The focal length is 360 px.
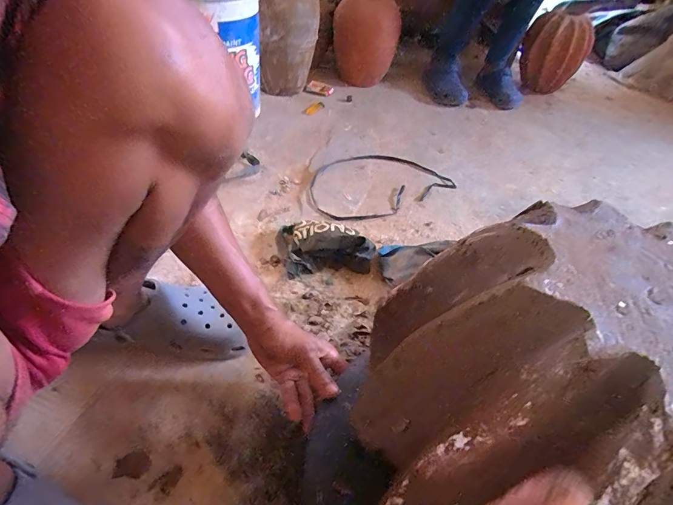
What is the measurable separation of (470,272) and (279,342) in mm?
289

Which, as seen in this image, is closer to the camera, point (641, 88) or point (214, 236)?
point (214, 236)

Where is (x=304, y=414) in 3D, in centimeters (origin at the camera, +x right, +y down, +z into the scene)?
(-3.9, 19.4, 43.4)

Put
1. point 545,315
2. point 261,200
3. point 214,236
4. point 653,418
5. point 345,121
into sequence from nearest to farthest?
1. point 653,418
2. point 545,315
3. point 214,236
4. point 261,200
5. point 345,121

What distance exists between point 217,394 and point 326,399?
0.175 metres

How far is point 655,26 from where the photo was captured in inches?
69.08

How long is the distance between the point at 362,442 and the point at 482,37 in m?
1.765

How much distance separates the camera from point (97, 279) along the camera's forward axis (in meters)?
0.326

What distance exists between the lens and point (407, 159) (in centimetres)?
98.1

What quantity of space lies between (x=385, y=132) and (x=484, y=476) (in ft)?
3.414

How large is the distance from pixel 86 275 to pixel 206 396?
0.267m

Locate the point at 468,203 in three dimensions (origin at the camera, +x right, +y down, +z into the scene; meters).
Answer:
(0.322, -0.121, 0.885)

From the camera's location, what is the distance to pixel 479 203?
2.932ft

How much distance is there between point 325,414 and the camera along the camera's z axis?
16.52 inches

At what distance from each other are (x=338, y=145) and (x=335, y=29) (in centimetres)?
62.6

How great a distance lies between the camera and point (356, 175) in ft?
3.064

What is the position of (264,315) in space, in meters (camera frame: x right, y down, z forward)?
(-0.088, 0.077, 0.444)

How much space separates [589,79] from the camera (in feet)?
5.952

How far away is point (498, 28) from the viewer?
1511mm

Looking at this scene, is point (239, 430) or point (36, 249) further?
point (239, 430)

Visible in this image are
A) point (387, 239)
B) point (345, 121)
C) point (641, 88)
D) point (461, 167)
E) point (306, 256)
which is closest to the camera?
point (306, 256)

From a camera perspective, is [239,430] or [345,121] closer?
[239,430]

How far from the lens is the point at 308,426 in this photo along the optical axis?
42.9cm
